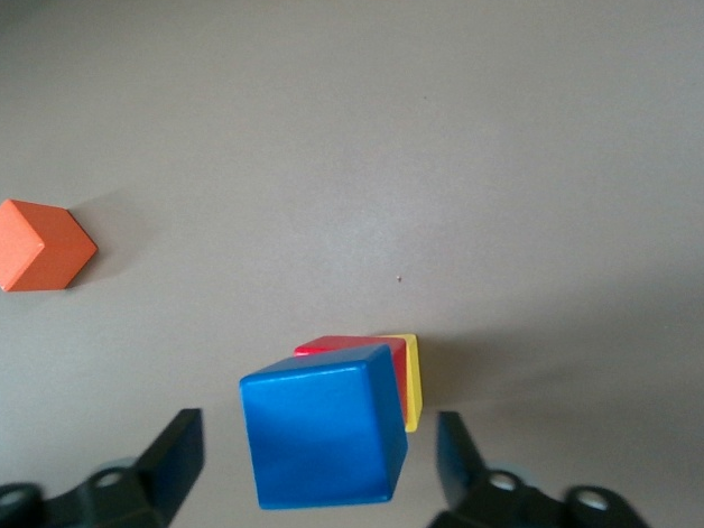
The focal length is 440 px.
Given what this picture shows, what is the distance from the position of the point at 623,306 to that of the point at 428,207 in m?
0.133

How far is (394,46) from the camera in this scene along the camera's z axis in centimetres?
29.9

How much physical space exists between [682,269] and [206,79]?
349mm

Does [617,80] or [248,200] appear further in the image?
[248,200]

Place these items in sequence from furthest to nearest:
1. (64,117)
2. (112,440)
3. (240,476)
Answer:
(64,117)
(112,440)
(240,476)

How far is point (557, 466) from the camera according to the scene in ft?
0.870

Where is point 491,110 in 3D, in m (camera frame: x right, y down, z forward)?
(0.091, -0.100, 0.282)

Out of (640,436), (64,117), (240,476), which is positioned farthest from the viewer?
(64,117)

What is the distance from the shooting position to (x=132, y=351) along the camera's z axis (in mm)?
340

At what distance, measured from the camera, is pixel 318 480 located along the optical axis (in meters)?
0.149

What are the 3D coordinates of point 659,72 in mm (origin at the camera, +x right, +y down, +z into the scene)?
(186, -116, 260)

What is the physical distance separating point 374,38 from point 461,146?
99 mm

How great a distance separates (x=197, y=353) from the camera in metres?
0.327

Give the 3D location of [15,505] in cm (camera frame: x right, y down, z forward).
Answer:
(-7.4, 5.3, 9.4)

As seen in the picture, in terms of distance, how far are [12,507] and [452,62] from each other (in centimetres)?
30.6

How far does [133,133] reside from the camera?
347 mm

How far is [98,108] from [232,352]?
23.2 centimetres

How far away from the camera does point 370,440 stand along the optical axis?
0.146 meters

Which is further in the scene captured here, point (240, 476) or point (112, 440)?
point (112, 440)

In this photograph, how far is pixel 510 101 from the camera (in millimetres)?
280

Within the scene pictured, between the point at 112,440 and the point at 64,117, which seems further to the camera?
the point at 64,117

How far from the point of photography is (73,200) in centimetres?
35.9

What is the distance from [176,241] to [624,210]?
0.311 m
